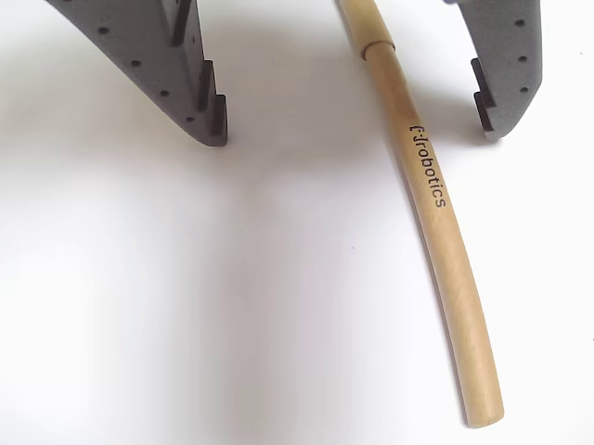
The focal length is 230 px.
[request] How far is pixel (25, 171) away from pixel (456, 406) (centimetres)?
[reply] 21.4 cm.
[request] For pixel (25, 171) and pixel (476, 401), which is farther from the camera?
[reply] Pixel (25, 171).
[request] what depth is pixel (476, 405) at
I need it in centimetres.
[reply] 8.1 cm.
